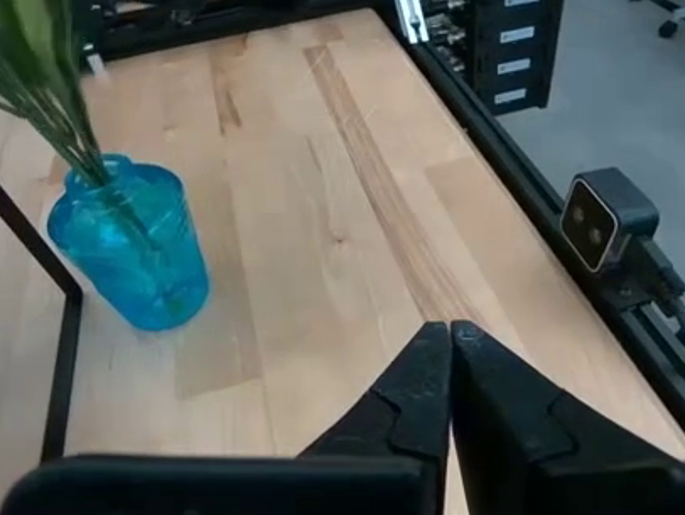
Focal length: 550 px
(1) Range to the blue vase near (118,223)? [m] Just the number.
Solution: 0.272
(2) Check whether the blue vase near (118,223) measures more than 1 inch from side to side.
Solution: Yes
